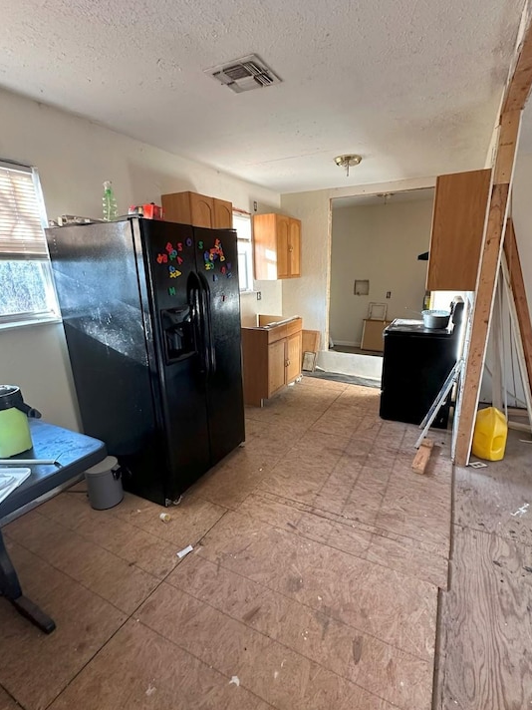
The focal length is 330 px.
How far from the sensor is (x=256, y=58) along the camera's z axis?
5.62 feet

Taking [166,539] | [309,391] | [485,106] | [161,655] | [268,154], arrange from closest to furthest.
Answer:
1. [161,655]
2. [166,539]
3. [485,106]
4. [268,154]
5. [309,391]

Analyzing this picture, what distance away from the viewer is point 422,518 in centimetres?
200

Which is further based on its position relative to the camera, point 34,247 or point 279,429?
point 279,429

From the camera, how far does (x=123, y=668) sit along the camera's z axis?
127cm

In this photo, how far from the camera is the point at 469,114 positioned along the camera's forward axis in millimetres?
2384

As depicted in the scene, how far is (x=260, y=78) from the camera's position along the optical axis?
6.20 feet

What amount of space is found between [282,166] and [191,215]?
130 centimetres

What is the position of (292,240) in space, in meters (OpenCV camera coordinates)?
(0.37, -1.57, 4.69)

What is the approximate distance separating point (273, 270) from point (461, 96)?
258 cm

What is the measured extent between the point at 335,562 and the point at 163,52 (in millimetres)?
2701

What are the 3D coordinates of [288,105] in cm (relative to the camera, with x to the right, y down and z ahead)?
(14, -159, 219)

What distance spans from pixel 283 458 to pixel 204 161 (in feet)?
9.59

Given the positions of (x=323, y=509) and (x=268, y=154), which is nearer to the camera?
(x=323, y=509)

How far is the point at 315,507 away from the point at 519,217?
329 centimetres

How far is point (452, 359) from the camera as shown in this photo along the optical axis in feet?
9.97

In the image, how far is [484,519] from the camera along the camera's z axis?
1.97 meters

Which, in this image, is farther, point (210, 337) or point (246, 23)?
point (210, 337)

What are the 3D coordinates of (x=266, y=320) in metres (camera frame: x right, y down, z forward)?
(0.00, -0.46, 4.59)

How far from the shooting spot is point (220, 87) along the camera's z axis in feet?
6.49

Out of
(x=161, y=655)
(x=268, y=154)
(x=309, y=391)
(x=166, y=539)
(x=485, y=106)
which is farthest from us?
(x=309, y=391)

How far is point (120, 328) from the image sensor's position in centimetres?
201

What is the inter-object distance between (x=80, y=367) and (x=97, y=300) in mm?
528
